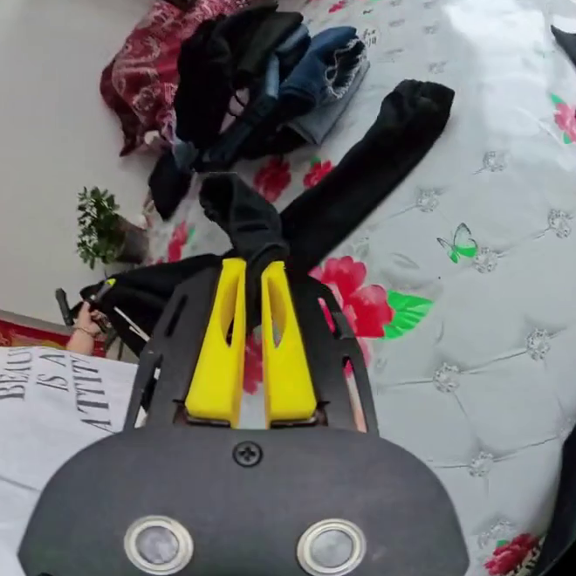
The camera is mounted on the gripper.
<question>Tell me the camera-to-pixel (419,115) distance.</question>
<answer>275 mm</answer>
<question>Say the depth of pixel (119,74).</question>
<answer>710 mm</answer>
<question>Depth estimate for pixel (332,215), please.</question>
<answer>371 mm</answer>
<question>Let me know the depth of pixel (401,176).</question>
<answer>312 mm</answer>
